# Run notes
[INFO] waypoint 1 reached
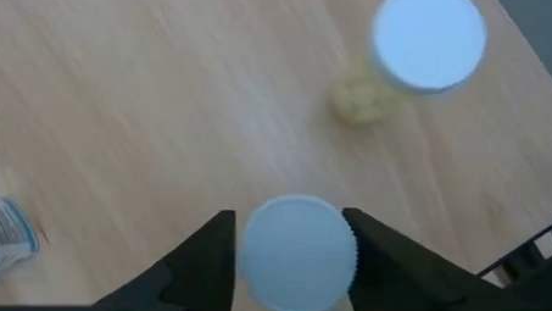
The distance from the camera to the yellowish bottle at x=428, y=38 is 9 cm.
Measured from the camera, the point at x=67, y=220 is 28 cm away.
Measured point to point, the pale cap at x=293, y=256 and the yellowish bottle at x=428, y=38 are 6 cm apart.
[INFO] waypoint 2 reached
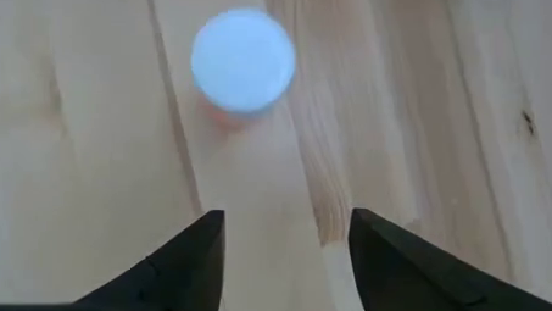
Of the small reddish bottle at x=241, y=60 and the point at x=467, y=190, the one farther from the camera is the point at x=467, y=190.
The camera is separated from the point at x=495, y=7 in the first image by 16 cm.
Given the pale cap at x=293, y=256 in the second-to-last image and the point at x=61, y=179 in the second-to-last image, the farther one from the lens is the point at x=61, y=179 in the second-to-last image.
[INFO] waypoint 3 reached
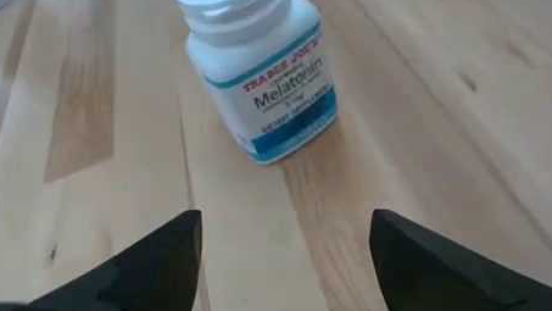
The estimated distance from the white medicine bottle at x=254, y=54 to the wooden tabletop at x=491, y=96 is 11 cm.
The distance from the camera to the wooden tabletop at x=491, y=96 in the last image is 18 cm.
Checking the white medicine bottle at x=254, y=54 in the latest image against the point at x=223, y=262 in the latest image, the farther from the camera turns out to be the point at x=223, y=262 in the latest image.
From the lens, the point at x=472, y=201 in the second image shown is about 17 cm away.
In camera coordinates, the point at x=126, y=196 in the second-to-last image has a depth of 15 cm.
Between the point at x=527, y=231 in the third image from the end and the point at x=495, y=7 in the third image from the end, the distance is 9 cm.
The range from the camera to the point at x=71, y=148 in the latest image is 24 cm.
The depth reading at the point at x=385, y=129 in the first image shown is 15 cm.
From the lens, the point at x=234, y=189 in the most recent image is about 19 cm away.
